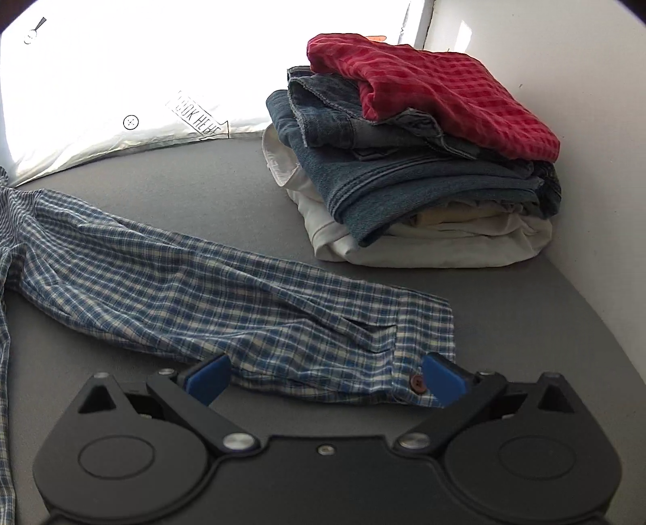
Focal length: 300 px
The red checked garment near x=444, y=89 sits 189 millimeters from the camera.
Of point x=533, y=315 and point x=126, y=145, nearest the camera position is point x=533, y=315.
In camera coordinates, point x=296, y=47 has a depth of 416 millimeters.
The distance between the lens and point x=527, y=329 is 251 millimeters.
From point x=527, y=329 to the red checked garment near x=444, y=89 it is 235 millimeters.
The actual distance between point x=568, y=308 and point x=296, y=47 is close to 590 millimeters.
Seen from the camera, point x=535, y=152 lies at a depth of 238 millimeters.
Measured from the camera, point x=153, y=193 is 323 millimeters away.
